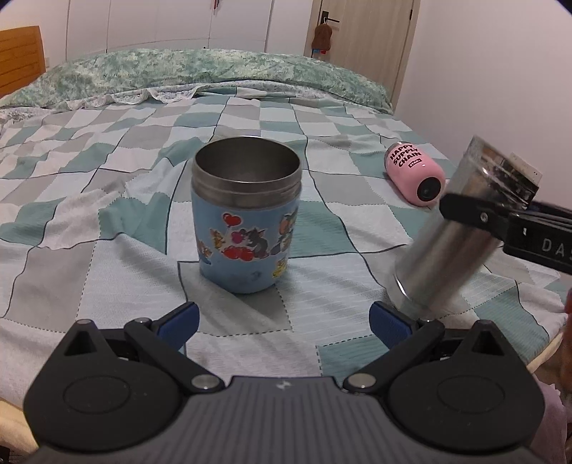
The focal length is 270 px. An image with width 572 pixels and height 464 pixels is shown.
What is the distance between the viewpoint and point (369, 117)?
0.80m

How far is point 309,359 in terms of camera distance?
18.0cm

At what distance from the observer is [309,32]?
5.278ft

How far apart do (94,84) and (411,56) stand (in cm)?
236.8

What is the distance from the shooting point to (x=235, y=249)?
18.5 cm

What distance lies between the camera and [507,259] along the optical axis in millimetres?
309

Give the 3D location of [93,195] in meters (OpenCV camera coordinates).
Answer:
(-0.242, -0.053, 0.268)

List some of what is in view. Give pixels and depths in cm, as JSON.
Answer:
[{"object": "steel cup", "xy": [461, 232], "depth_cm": 14.6}, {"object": "blue cartoon-sticker cup", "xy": [247, 221], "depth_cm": 17.0}, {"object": "door", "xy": [361, 46], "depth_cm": 171.5}, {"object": "pink cup", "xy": [414, 173], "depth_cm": 37.7}, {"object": "green patterned quilt", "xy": [200, 74], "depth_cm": 77.0}]

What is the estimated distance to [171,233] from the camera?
26.5cm

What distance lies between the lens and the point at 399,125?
0.78 metres

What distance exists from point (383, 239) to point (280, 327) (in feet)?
0.58

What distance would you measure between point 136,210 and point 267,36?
2.00 metres

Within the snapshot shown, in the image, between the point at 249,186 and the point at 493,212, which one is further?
the point at 249,186

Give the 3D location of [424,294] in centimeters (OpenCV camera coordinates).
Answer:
(10.6, 4.3, 18.4)

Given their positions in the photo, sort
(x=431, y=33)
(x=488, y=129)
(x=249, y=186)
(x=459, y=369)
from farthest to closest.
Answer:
(x=431, y=33) → (x=488, y=129) → (x=249, y=186) → (x=459, y=369)

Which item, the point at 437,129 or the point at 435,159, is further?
the point at 437,129

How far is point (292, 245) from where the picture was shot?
0.931 feet

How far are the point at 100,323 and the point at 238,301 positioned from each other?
12.0 centimetres
